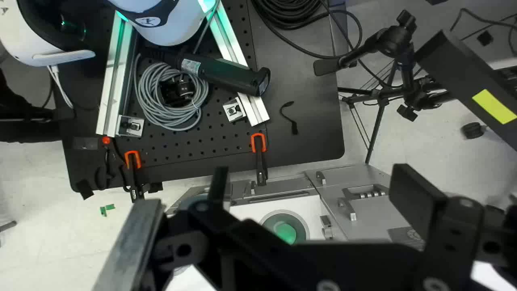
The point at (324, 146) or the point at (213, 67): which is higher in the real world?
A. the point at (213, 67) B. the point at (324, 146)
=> A.
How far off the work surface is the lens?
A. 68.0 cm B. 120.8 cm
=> A.
